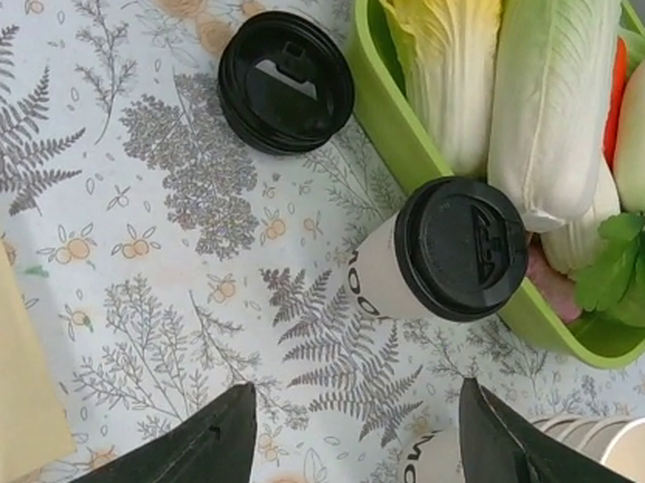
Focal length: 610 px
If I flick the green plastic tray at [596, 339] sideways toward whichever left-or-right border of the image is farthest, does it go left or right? left
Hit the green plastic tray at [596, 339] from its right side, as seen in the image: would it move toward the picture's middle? yes
